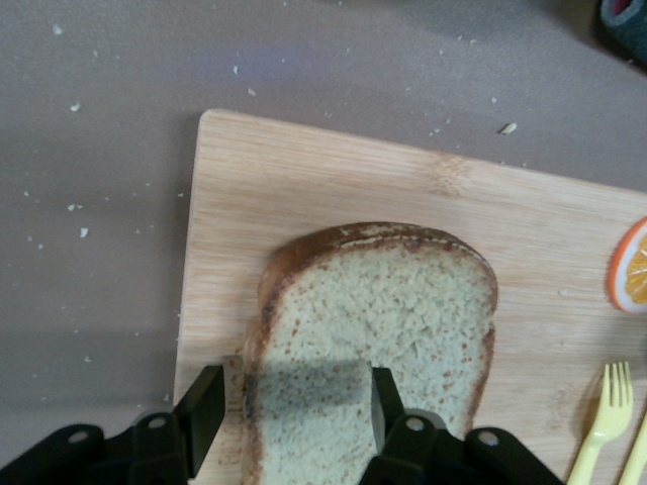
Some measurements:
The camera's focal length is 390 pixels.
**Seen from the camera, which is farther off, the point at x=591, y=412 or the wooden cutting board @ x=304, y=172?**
the point at x=591, y=412

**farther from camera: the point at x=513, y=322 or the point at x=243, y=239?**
the point at x=513, y=322

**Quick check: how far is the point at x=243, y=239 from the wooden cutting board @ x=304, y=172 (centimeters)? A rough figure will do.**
4 centimetres

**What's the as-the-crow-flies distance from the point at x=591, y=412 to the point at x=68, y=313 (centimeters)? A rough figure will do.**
28 centimetres

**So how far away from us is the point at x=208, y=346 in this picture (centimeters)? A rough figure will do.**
16 centimetres

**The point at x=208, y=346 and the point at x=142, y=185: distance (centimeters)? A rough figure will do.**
7 centimetres

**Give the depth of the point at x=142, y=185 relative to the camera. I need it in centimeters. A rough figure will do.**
15 centimetres

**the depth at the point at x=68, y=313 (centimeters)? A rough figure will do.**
16 centimetres

